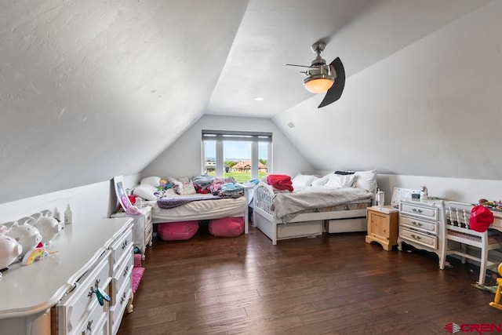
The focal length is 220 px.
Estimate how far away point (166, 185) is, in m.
4.29
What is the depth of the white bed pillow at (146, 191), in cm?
343.6
